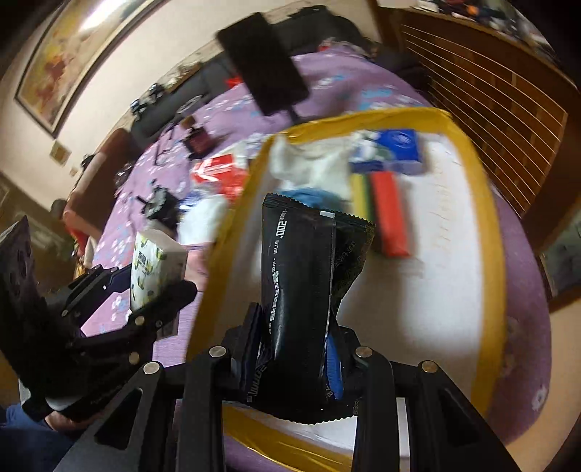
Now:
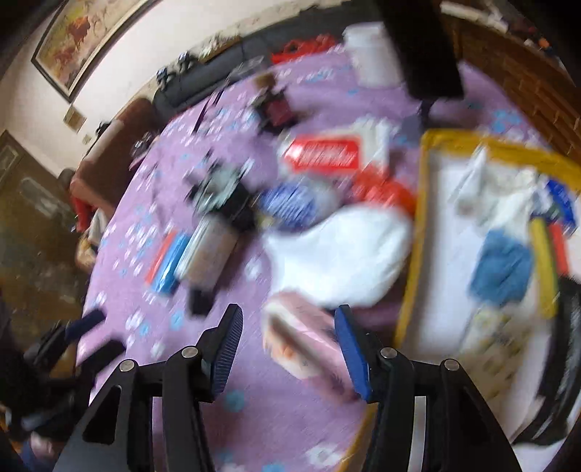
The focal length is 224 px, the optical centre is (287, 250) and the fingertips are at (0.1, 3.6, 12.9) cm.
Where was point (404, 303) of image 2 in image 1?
[215, 250]
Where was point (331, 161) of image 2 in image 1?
[217, 171]
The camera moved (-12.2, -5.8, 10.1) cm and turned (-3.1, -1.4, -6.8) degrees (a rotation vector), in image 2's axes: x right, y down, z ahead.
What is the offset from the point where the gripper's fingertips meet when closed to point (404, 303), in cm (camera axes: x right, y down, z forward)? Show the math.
In image 1: (215, 250)
Lens distortion: too large to triangulate
Estimated depth ≈ 11.2 cm
Right of the camera ≈ 6.7 cm
Down from the camera ≈ 3.0 cm
Offset = (right, down, depth) - fingertips = (6.7, 3.0, 11.2) - (0.1, 3.6, 12.9) = (6.6, -0.6, -1.7) cm
Between the fingers? no
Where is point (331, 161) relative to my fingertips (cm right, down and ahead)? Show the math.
In image 1: (217, 171)
Lens distortion: too large to triangulate
Estimated depth ≈ 19.8 cm
Right of the camera ≈ 4.2 cm
Down from the camera ≈ -8.5 cm
Offset = (right, down, depth) - fingertips = (4.2, -8.5, 19.8) - (0.1, 3.6, 12.9) = (4.1, -12.1, 6.9) cm
Between the fingers? no
